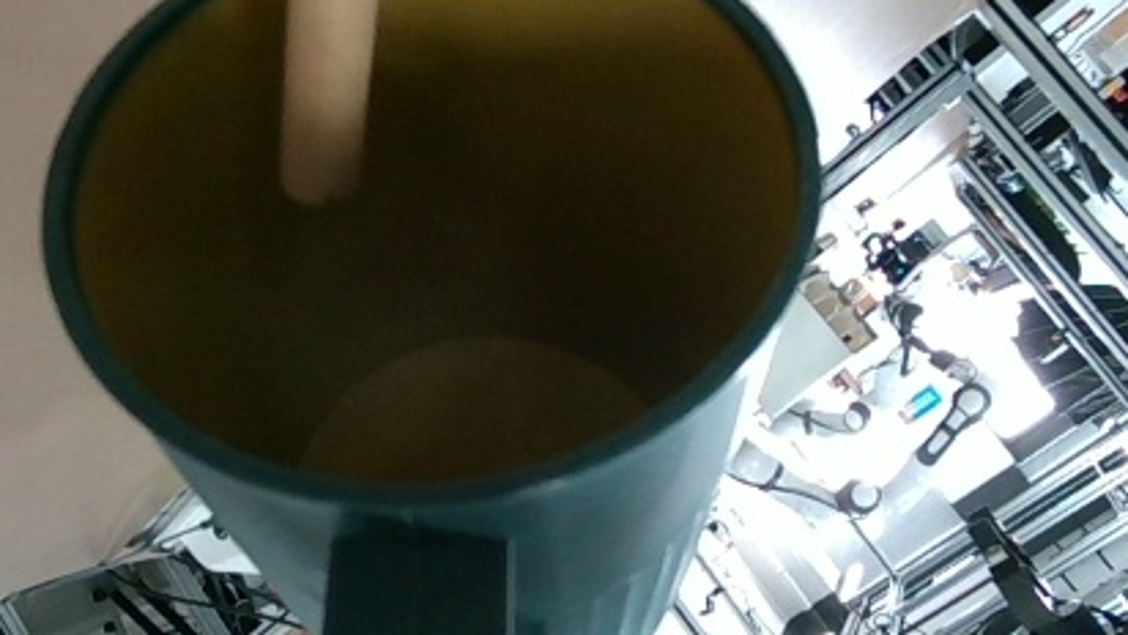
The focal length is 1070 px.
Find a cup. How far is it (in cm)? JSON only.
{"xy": [505, 348], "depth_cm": 18.4}
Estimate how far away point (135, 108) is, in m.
0.120
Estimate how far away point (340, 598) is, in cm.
9.8
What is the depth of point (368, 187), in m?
0.157
